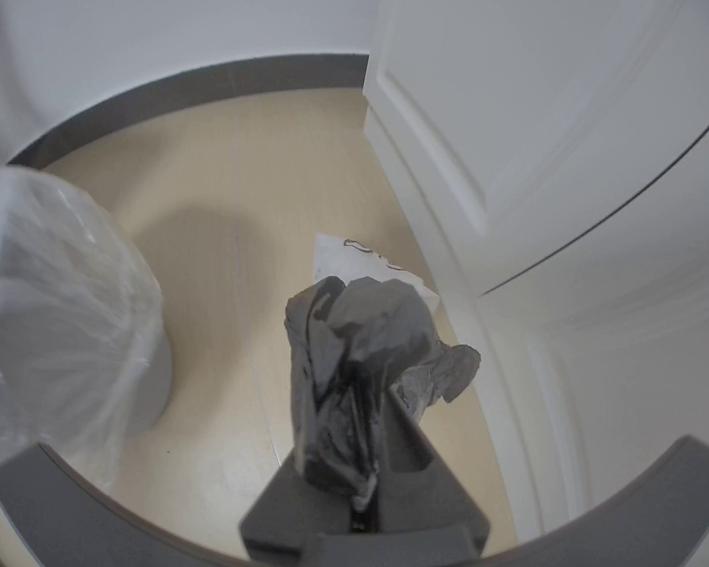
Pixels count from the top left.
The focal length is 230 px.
Please report the distance between the lens and the spot at pixel (196, 275).
29 centimetres
The spot at pixel (262, 147) is how far from the camera?
38 centimetres
From this vantage point, how far off is the spot at pixel (526, 363)?
19 centimetres
Distance of the spot at pixel (232, 209) from the lens?
33 centimetres
camera distance: the spot at pixel (533, 434) less than the spot at pixel (256, 265)? Write 1 for yes and 0 for no.
1
